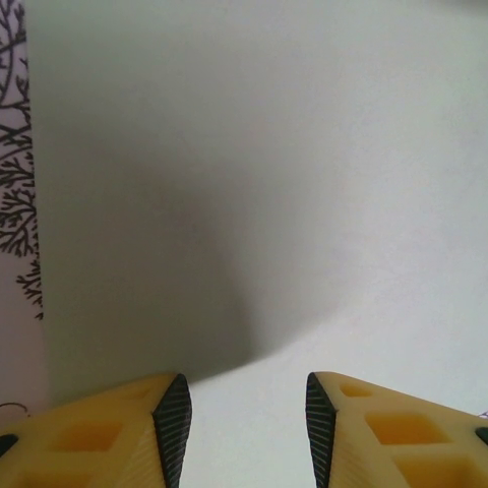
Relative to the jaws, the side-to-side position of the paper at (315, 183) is 1.7 centimeters right.
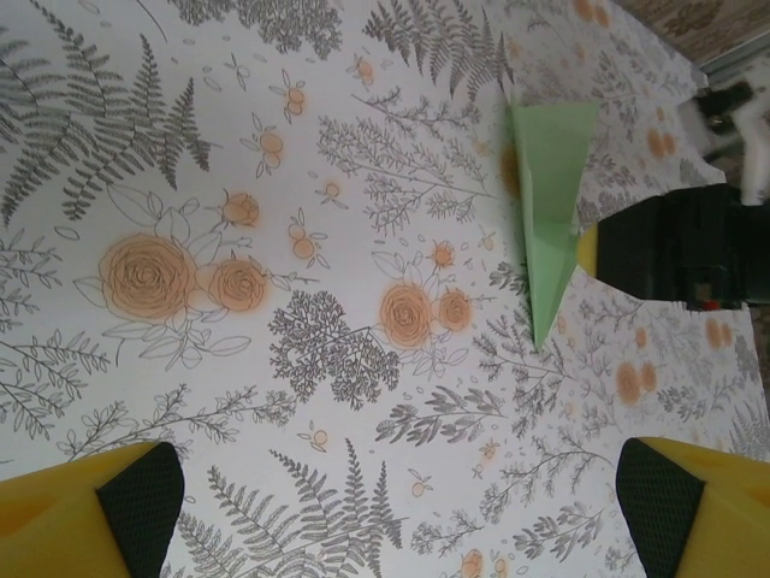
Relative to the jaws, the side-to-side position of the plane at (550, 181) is 12.5 centimeters right.
